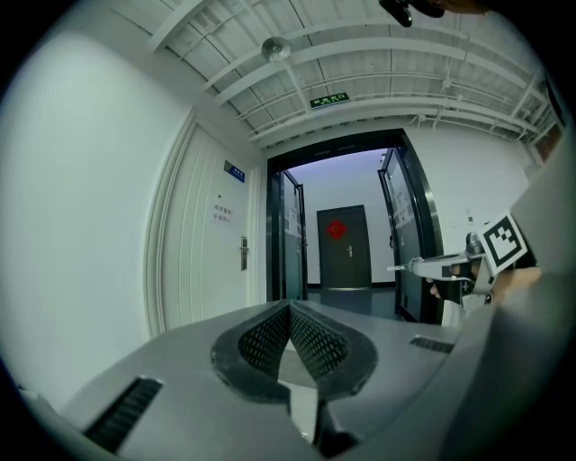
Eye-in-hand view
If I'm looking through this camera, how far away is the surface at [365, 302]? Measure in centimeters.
247
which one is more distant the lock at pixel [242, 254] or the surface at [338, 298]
surface at [338, 298]
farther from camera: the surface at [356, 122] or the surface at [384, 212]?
surface at [384, 212]
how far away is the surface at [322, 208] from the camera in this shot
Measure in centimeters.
417
